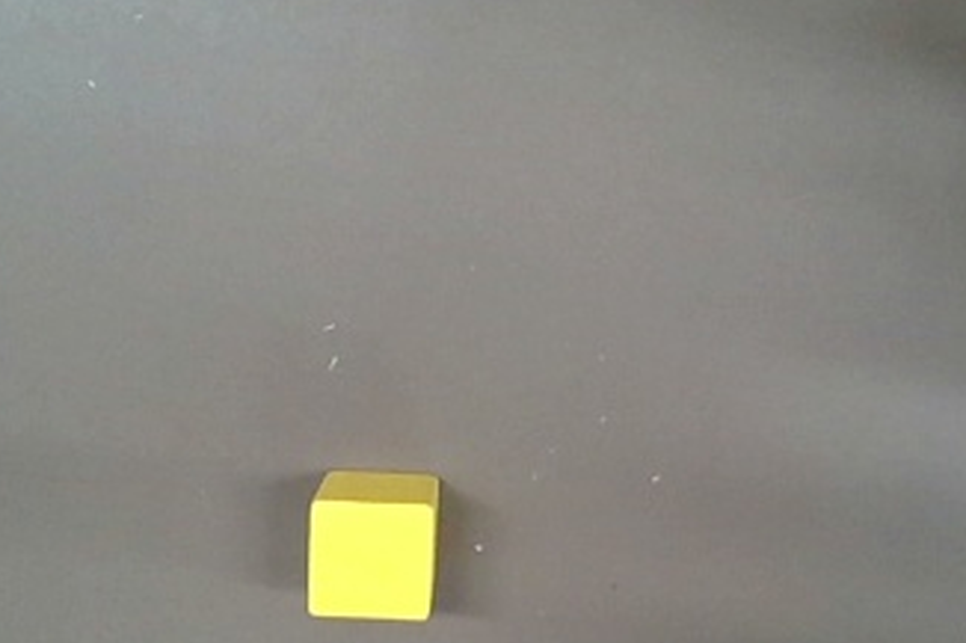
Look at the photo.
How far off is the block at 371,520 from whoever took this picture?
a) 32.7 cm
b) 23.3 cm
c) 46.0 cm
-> c
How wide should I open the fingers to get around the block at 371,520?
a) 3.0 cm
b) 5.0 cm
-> b
